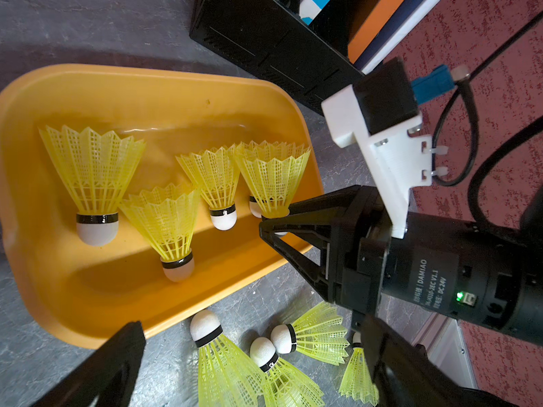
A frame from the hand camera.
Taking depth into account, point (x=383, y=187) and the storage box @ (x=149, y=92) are seven inches apart.
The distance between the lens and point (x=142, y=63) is nine inches.
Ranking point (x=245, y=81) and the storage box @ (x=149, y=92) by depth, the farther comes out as point (x=245, y=81).
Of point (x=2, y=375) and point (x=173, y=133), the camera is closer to point (x=2, y=375).
